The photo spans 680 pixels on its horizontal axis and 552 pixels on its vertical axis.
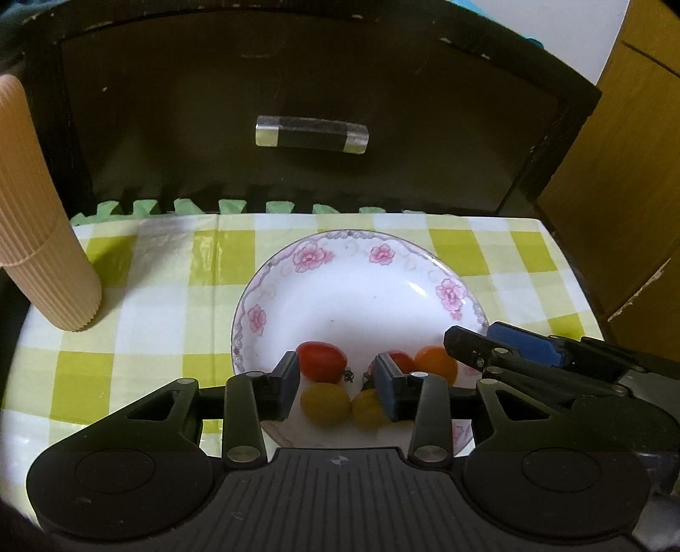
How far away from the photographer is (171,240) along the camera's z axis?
245mm

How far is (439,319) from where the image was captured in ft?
0.79

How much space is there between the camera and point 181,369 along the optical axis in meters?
0.19

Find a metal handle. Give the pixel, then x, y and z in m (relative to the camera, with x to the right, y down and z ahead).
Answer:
(312,137), at (-0.021, -0.116, 0.225)

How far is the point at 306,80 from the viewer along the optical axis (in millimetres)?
200

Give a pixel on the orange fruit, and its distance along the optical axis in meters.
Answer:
(435,364), 0.194 meters

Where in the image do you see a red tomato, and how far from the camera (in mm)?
(321, 360), 187 mm

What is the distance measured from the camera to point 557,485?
1.66 inches

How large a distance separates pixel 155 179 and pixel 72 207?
0.11m

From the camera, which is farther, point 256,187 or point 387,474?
point 256,187

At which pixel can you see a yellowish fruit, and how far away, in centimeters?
(324,403), 17.6 centimeters

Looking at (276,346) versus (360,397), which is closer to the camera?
(360,397)

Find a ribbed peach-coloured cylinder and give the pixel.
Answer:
(38,229)

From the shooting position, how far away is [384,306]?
0.798ft

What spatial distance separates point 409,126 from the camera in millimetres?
240

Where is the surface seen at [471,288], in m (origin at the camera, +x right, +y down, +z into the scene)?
(0.123, 0.000, 0.278)

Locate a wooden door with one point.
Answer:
(625,178)

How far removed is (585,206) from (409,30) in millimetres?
731

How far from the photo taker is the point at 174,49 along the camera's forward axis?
158mm

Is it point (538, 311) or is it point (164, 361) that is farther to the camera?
point (538, 311)

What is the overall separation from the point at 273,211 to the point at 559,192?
0.81m

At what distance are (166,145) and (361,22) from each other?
0.18 meters

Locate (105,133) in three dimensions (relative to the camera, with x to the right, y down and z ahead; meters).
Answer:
(-0.203, -0.134, 0.196)
